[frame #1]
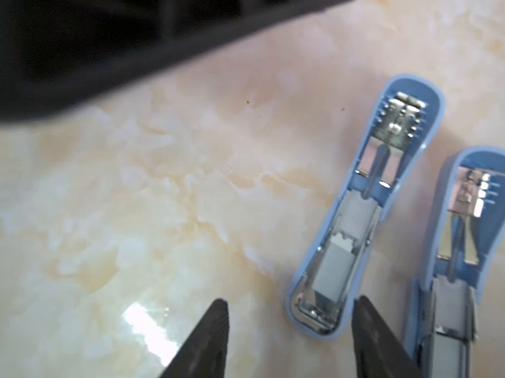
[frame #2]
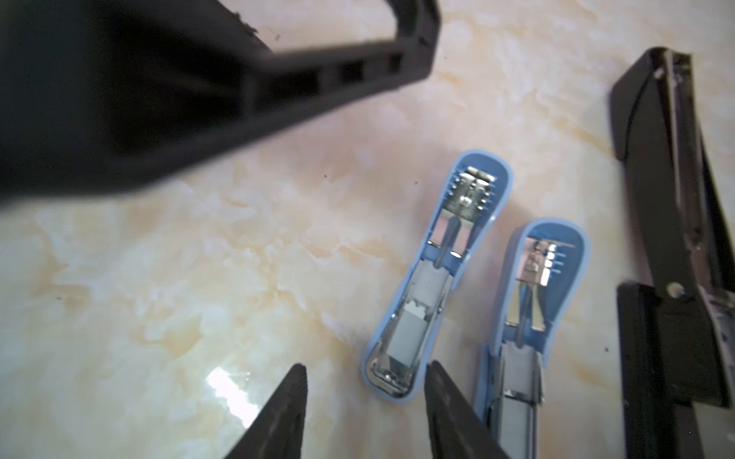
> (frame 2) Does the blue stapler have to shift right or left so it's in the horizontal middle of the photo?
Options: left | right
left
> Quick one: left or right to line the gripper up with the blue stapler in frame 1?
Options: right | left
right
